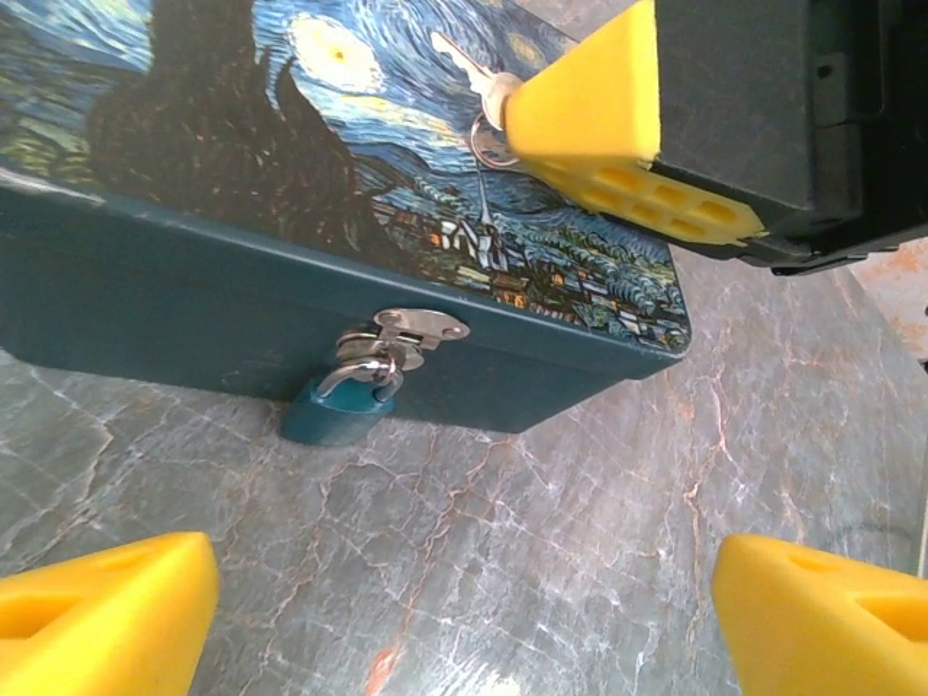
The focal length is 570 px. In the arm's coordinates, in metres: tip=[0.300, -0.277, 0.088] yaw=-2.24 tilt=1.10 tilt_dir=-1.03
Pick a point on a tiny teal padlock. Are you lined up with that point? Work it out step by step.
Tiny teal padlock: at (335, 413)
Where the gripper would land if lowered straight down: (303, 608)
Error right in the image ≈ -0.006 m (as if seen from straight overhead; perspective puts the point's pixel right of the landing spot)
Error up in the image ≈ 0.045 m
Image right, in the arm's axes = (cos(yaw), sin(yaw)) = (cos(-2.24), sin(-2.24)) = (-0.620, -0.784)
Image up, in the arm's axes = (-sin(yaw), cos(yaw)) = (0.784, -0.620)
Move = error right × image right + error up × image up = -0.006 × (-0.620, -0.784) + 0.045 × (0.784, -0.620) = (0.039, -0.023) m
Target = tip + move = (0.300, -0.277) + (0.039, -0.023) = (0.339, -0.300) m
Length of the move = √(0.039² + (-0.023)²) = 0.045 m
Lined up (within 0.02 m)? 0.045 ≥ 0.02, so no
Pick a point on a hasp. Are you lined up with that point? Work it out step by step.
Hasp: at (418, 326)
Where the gripper would land if lowered straight down: (303, 608)
Error right in the image ≈ -0.003 m
Error up in the image ≈ 0.051 m
Image right, in the arm's axes = (cos(yaw), sin(yaw)) = (cos(-2.24), sin(-2.24)) = (-0.620, -0.784)
Image up, in the arm's axes = (-sin(yaw), cos(yaw)) = (0.784, -0.620)
Move = error right × image right + error up × image up = -0.003 × (-0.620, -0.784) + 0.051 × (0.784, -0.620) = (0.042, -0.029) m
Target = tip + move = (0.300, -0.277) + (0.042, -0.029) = (0.342, -0.306) m
Length of the move = √(0.042² + (-0.029)²) = 0.051 m
Lined up (within 0.02 m)? 0.051 ≥ 0.02, so no
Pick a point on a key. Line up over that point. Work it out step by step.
Key: at (461, 61)
Where the gripper would land if lowered straight down: (303, 608)
Error right in the image ≈ -0.001 m
Error up in the image ≈ 0.135 m
Image right, in the arm's axes = (cos(yaw), sin(yaw)) = (cos(-2.24), sin(-2.24)) = (-0.620, -0.784)
Image up, in the arm's axes = (-sin(yaw), cos(yaw)) = (0.784, -0.620)
Move = error right × image right + error up × image up = -0.001 × (-0.620, -0.784) + 0.135 × (0.784, -0.620) = (0.106, -0.083) m
Target = tip + move = (0.300, -0.277) + (0.106, -0.083) = (0.406, -0.360) m
Length of the move = √(0.106² + (-0.083)²) = 0.135 m
Lined up already (within 0.02 m)? 0.135 ≥ 0.02, so no
